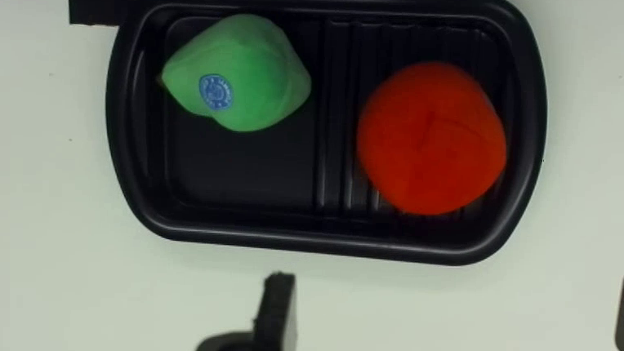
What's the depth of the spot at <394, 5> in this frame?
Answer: About 33.4 centimeters from the camera.
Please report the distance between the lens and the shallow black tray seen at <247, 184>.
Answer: It's roughly 38.9 centimeters from the lens.
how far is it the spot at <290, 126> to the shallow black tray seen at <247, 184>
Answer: Roughly 4.8 centimeters in a straight line.
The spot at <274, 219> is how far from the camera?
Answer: 37.9 centimeters.
